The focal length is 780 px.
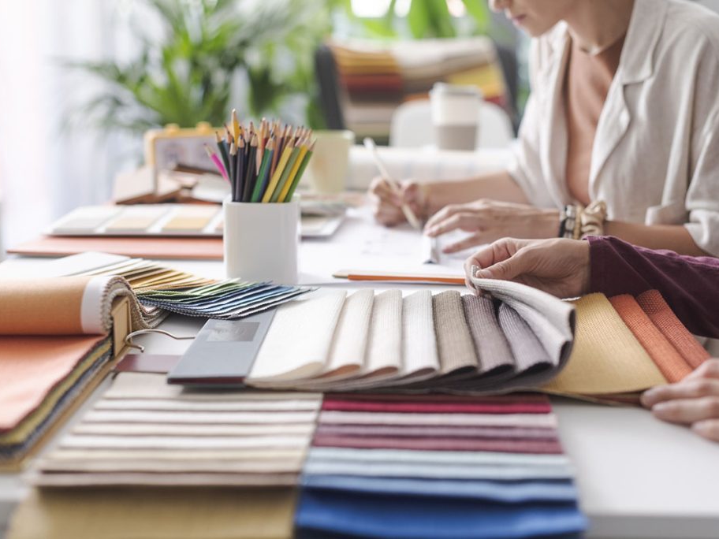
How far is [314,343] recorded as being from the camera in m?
0.65

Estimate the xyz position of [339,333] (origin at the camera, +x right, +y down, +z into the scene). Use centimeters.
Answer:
(-2, 6, 68)

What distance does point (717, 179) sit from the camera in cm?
114

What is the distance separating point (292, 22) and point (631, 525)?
3.14m

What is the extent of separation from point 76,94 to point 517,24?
274 cm

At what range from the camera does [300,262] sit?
3.54 feet

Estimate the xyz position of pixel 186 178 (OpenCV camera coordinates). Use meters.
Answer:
(-0.35, -0.18, 1.58)

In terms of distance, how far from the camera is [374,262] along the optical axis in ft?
3.48

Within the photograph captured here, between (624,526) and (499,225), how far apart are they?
0.72 metres

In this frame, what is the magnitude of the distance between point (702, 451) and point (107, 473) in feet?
1.28

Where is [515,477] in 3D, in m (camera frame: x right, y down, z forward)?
(0.09, 0.13, 0.47)

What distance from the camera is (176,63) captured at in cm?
361

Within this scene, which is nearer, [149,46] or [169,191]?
[169,191]

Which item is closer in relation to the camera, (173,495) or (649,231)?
(173,495)

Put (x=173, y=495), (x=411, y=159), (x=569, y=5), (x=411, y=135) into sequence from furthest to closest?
(x=411, y=135) > (x=411, y=159) > (x=569, y=5) > (x=173, y=495)

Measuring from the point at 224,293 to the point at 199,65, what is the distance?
264 cm

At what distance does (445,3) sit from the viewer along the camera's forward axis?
3587mm

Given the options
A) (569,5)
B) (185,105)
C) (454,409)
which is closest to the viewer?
(454,409)

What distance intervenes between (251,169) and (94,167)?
301 centimetres

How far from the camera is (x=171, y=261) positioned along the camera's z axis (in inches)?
42.2

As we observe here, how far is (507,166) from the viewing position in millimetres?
1634

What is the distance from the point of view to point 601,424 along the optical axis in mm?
571

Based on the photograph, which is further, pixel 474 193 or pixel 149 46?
pixel 149 46
